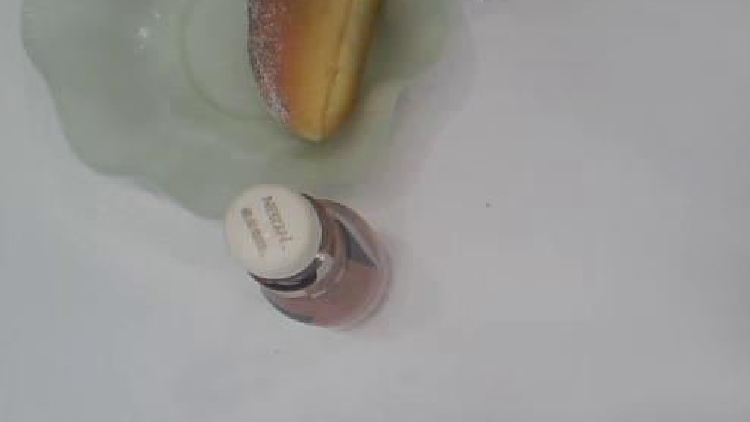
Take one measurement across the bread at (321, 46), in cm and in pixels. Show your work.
Physical size ~ 5.9 cm
Edge pixels: (249, 28), (365, 57)
Size in the image = sqrt((365 - 249)**2 + (57 - 28)**2) = 120 px
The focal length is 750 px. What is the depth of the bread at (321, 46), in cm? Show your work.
Depth = focal length * physical size / size in the image = 750 * 5.9 / 120 = 36.9 cm
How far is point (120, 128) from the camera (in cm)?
39.2
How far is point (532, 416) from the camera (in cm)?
39.8
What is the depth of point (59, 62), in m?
0.384
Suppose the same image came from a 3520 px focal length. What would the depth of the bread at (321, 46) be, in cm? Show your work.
Depth = focal length * physical size / size in the image = 3520 * 5.9 / 120 = 173.1 cm
